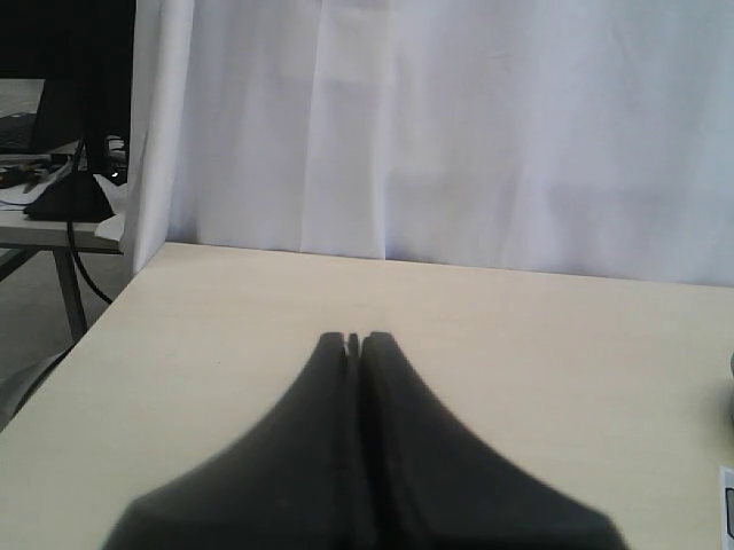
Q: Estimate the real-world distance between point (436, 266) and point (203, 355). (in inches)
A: about 12.2 inches
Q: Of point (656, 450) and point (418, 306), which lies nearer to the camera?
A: point (656, 450)
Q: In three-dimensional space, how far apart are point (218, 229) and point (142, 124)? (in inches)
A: about 5.8 inches
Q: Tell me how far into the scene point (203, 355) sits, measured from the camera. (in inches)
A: about 19.8 inches
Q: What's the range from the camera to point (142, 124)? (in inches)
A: about 25.5 inches
